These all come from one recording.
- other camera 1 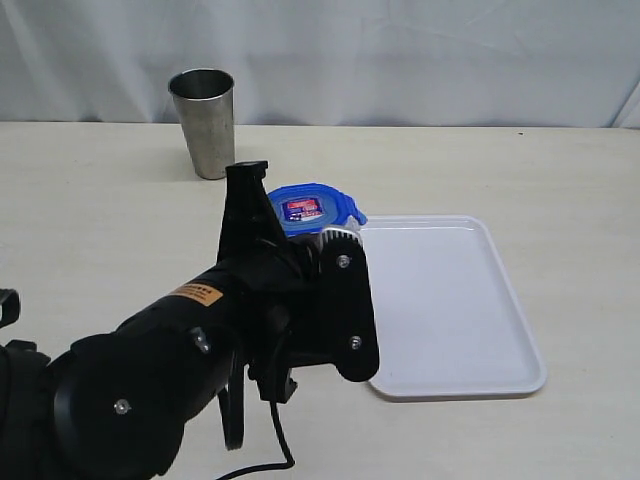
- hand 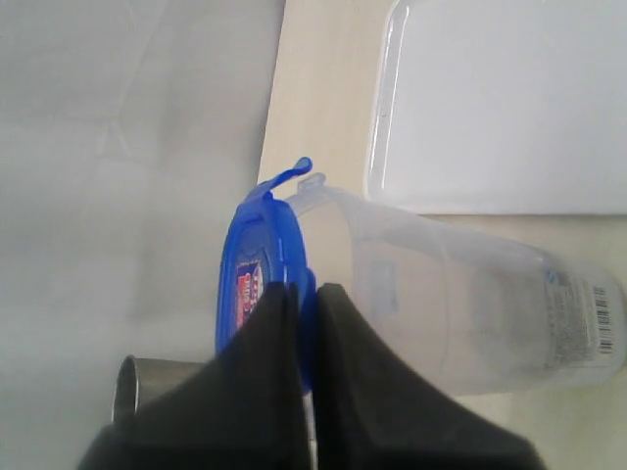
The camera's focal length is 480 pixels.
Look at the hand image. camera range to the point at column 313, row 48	557 mm.
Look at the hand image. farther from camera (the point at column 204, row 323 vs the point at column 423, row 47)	The point at column 204, row 323.
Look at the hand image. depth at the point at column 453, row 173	339 mm.
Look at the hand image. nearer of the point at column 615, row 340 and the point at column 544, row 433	The point at column 615, row 340.
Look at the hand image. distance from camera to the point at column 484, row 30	337 mm.
